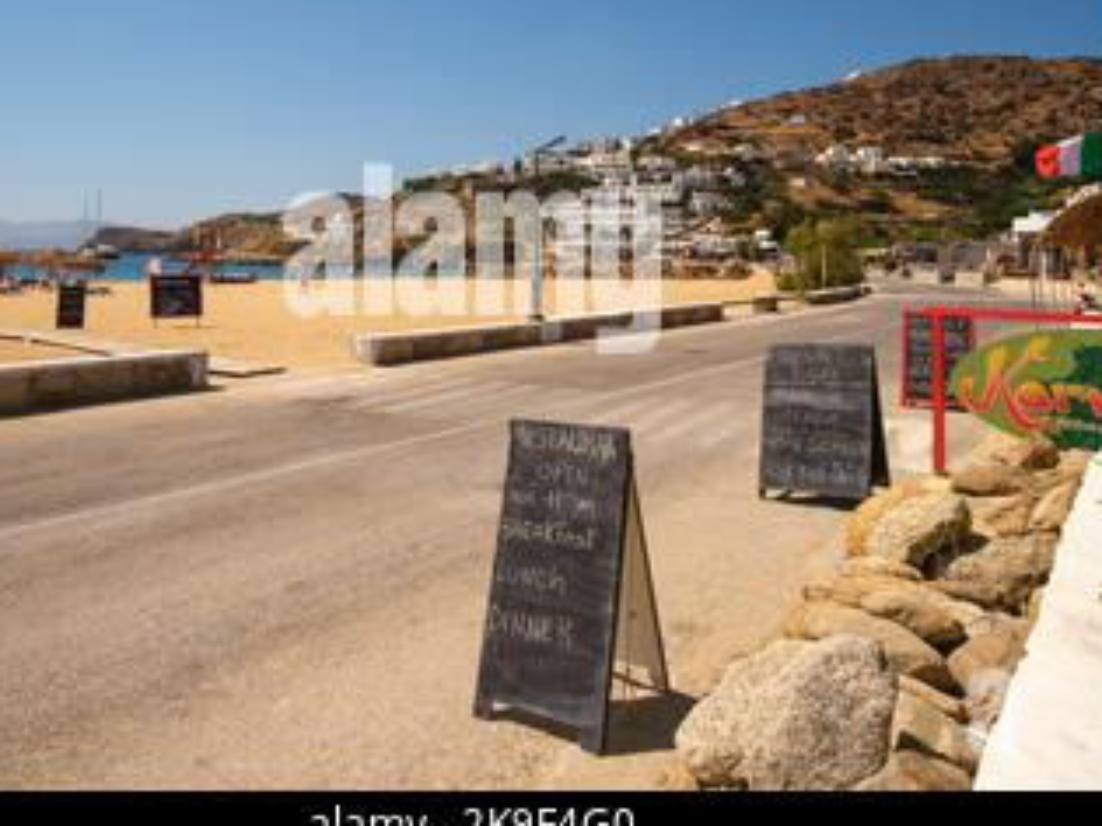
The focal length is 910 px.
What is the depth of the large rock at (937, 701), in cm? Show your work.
Edge pixels: (897, 681), (968, 714)
Real span: about 30.3 cm
Span in pixels = sqrt((968 - 897)^2 + (714 - 681)^2) = 78 px
Depth = focal length * real span / span in pixels = 910 * 30.3 / 78 = 353.5 cm
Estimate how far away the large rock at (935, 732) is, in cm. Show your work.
Edge pixels: (892, 720), (978, 750)
Real span: about 32.3 cm
Span in pixels = sqrt((978 - 892)^2 + (750 - 720)^2) = 91 px
Depth = focal length * real span / span in pixels = 910 * 32.3 / 91 = 323.0 cm
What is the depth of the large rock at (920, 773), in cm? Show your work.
Edge pixels: (855, 786), (971, 785)
Real span: about 37.7 cm
Span in pixels = sqrt((971 - 855)^2 + (786 - 785)^2) = 116 px
Depth = focal length * real span / span in pixels = 910 * 37.7 / 116 = 295.8 cm
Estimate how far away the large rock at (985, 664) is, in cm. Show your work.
Edge pixels: (948, 670), (1023, 649)
Real span: about 33.6 cm
Span in pixels = sqrt((1023 - 948)^2 + (670 - 649)^2) = 78 px
Depth = focal length * real span / span in pixels = 910 * 33.6 / 78 = 392.0 cm
